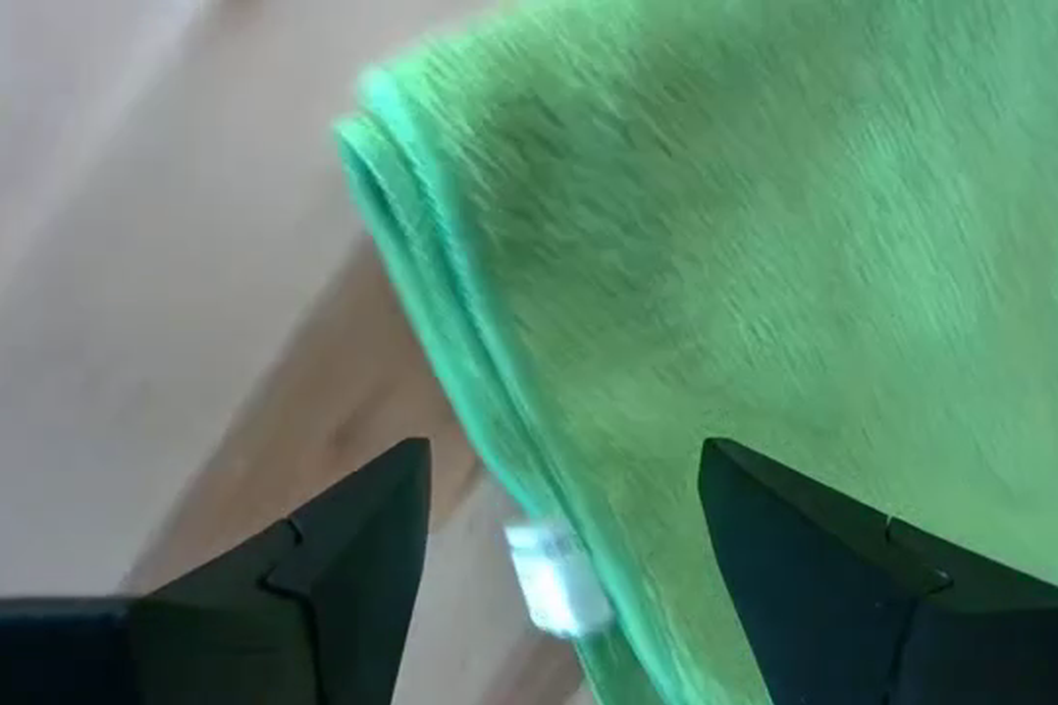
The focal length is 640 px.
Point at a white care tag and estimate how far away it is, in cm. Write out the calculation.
Pixel: (568, 605)
Edges: (541, 524), (579, 637)
Size in pixels = √((579 − 541)² + (637 − 524)²) = 119 px
True size ≈ 2.4 cm
Distance = focal length × true size / size in pixels = 640 × 2.4 / 119 = 12.9 cm
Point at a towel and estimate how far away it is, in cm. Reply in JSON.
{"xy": [756, 216], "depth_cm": 13.0}
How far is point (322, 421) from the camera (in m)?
0.118
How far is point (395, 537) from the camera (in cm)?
8.2
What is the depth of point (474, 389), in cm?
11.8
